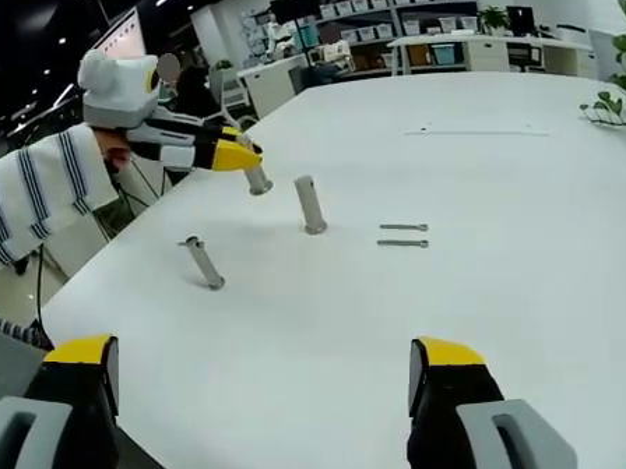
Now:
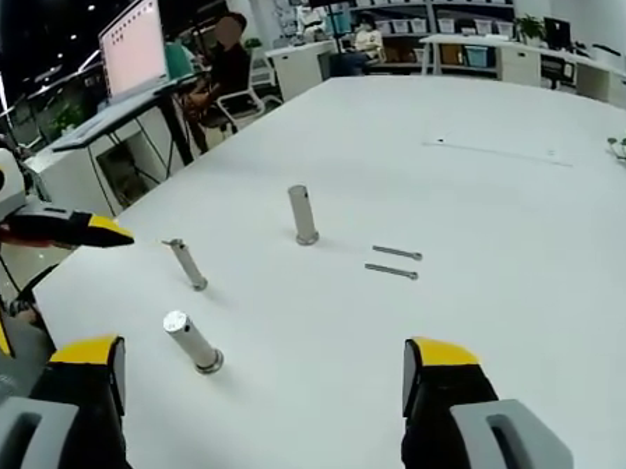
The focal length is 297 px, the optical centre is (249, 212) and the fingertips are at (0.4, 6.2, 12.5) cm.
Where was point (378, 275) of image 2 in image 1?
[388, 250]
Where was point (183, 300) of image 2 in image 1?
[199, 300]
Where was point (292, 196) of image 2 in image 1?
[299, 186]
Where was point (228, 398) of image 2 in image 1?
[241, 393]
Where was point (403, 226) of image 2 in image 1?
[404, 205]
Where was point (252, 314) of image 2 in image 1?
[271, 303]
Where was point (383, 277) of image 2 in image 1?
[393, 251]
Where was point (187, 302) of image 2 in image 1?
[204, 301]
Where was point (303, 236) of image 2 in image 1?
[312, 226]
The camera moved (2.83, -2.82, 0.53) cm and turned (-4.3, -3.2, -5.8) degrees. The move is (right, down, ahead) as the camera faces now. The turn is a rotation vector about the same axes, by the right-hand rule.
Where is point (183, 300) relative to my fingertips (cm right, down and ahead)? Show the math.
In image 1: (199, 300)
Lens distortion: small
Without the rotation = (199, 300) rotated by (4.3, 3.2, 5.8) degrees = (209, 271)
Shift in y = 271 - 300 = -29 px
Pixels from centre = 271 - 212 = 59 px
Depth = (focal length · move down - pixels from centre · move ahead) / shift = (297 · (-2.82) - 59 · 0.53) / (-29) = (-837.54 - 31.27) / (-29) = -868.81 / (-29) = 30.0 cm
Right of the camera ≈ -7.0 cm
Down from the camera ≈ 9.4 cm
From the fingertips = (right, down, depth) - fingertips = (-7.0, 9.4, 30.0) - (0.4, 6.2, 12.5) = (-7.4, 3.2, 17.5) cm
Is that point where the fingertips would close? no
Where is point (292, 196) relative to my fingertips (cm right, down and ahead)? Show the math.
In image 1: (299, 186)
Lens distortion: small
Without the rotation = (299, 186) rotated by (4.3, 3.2, 5.8) degrees = (320, 169)
Shift in x = 320 - 292 = 28 px
Pixels from centre = 320 - 249 = 71 px
Depth = (focal length · move right - pixels from centre · move ahead) / shift = (297 · 2.83 - 71 · 0.53) / 28 = (840.51 - 37.63) / 28 = 802.88 / 28 = 28.7 cm
Right of the camera = (x - centre x) · depth / focal length = (292 - 249) · 28.7 / 297 = 4.2 cm
Down from the camera = (y - centre y) · depth / focal length = (196 - 212) · 28.7 / 297 = -1.5 cm
From the fingertips = (right, down, depth) - fingertips = (4.2, -1.5, 28.7) - (0.4, 6.2, 12.5) = (3.8, -7.7, 16.2) cm
Is that point where the fingertips would close? no
